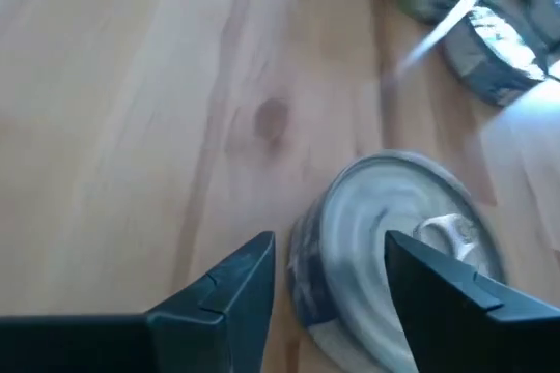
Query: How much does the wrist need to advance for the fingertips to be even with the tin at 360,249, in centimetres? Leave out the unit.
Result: 0.7
